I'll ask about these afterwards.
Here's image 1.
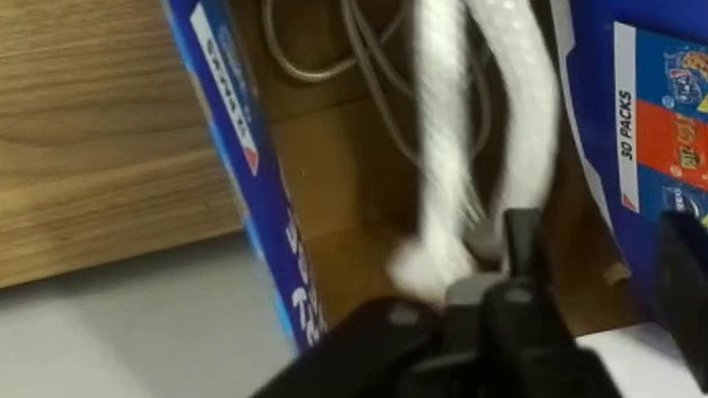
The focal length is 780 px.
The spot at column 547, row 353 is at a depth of 10.3 centimeters.
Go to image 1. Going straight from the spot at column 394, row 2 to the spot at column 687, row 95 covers 20.5 centimeters.
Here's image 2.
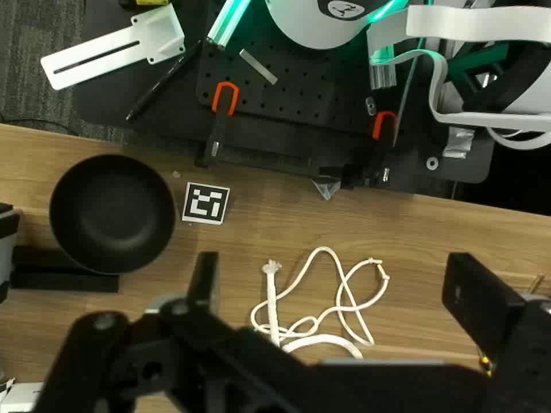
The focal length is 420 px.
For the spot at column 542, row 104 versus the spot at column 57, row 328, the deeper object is the spot at column 57, row 328.
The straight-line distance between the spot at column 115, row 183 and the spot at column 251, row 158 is 21.2 centimeters.
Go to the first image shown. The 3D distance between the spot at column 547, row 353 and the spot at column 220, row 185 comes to 36.1 centimeters.
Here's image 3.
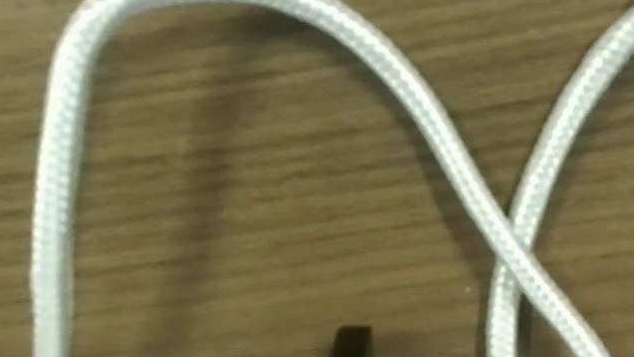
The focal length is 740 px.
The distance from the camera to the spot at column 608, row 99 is 14.8 centimeters.
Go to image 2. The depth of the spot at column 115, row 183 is 63.2 centimeters.
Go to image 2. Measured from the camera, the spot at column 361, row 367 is 9.7 centimeters away.
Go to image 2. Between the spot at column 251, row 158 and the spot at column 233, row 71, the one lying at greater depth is the spot at column 251, row 158.
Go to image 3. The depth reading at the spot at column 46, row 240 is 16.1 centimeters.
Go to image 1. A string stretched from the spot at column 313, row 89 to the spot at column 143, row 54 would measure 8.6 centimeters.
